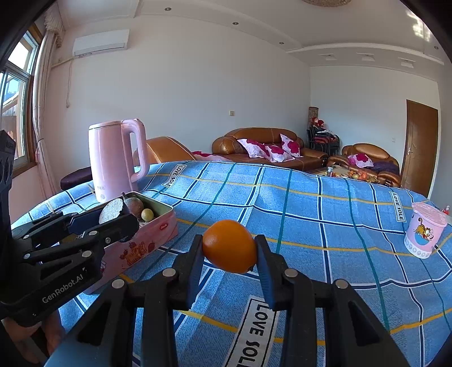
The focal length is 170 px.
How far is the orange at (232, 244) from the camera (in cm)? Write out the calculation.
Real span ≈ 3.1 cm
Edges: (213, 264), (247, 230)
Apparent span = √((247 − 213)² + (264 − 230)²) = 48 px
Depth = focal length × real span ÷ apparent span = 170 × 3.1 ÷ 48 = 11.0 cm
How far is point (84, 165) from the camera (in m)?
1.641
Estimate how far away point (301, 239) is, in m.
0.261
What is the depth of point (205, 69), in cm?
215.5
